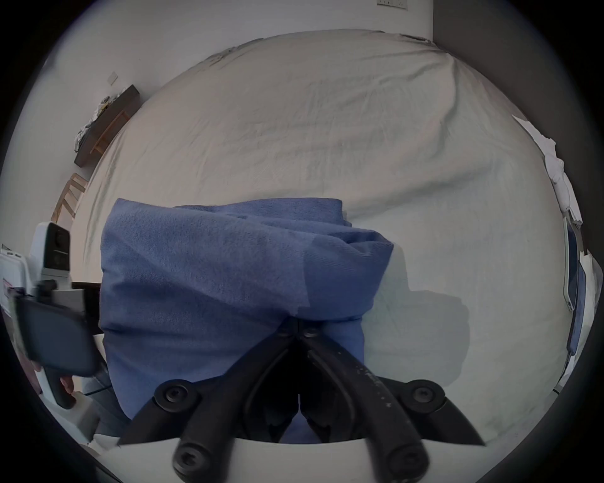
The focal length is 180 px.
(1) How far off is point (251, 203) from whoever took this picture (metres)?
Solution: 0.135 meters
(2) Estimate how far from the lens point (292, 241) is. Answer in metres.
Solution: 0.094 meters
(3) Quick one: depth of point (433, 314) (metres)?
Solution: 0.092 meters
(4) Which of point (381, 249) or point (389, 190) is the shorter distance from the camera?
Solution: Point (381, 249)
(5) Estimate how far from the lens point (267, 177) is. Answer in metres.
Solution: 0.149 meters
(6) Now find how far point (284, 175) is from point (381, 249). Answer in metres.
Solution: 0.099 meters
(7) From this vantage point, how far off is point (284, 175) (metres)?
Solution: 0.146 meters
